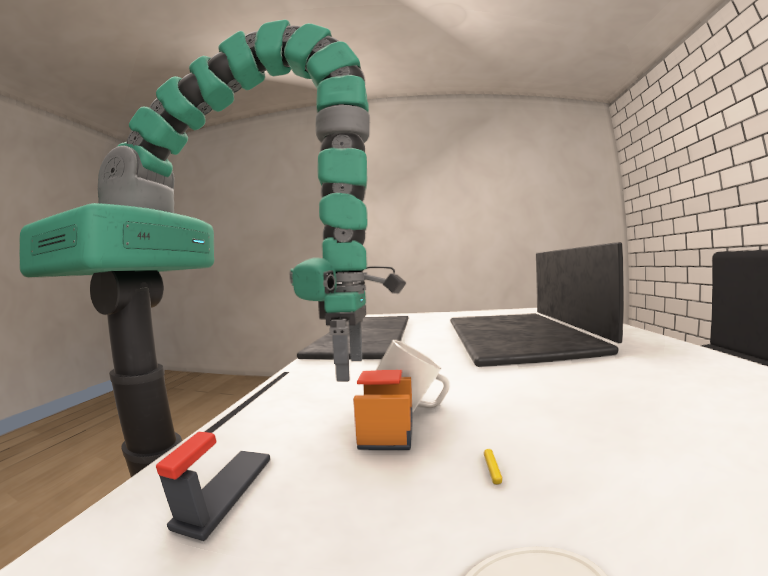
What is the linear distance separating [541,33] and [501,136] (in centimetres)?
115.5

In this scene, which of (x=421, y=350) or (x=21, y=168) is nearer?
(x=421, y=350)

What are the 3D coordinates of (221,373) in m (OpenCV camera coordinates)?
(-1.696, 0.892, 3.426)

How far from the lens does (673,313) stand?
2.249 meters

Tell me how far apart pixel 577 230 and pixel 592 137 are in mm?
985

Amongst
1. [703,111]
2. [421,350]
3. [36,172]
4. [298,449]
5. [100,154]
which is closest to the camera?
[298,449]

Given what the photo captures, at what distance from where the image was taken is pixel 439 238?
3.140m

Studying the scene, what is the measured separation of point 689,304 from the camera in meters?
2.034

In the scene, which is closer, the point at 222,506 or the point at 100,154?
the point at 222,506

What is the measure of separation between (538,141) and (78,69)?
4.003 meters

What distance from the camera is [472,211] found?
10.162 ft

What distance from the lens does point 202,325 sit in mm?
3419

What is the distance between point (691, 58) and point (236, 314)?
4.518m

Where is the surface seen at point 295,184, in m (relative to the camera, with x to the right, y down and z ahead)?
(-0.838, -0.980, 3.243)

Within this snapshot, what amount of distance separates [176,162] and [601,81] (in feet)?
14.426

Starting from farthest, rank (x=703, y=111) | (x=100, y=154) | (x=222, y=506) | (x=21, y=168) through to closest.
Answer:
(x=100, y=154) → (x=21, y=168) → (x=703, y=111) → (x=222, y=506)

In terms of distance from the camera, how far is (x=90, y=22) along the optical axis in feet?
4.112

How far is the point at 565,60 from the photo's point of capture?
225.5 centimetres

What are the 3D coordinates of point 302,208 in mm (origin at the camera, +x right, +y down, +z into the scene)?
(-761, -742, 3248)

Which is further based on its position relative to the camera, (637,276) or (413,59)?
(637,276)

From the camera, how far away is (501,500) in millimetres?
300

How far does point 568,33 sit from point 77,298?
475.9 cm

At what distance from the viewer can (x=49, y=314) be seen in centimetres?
223.8
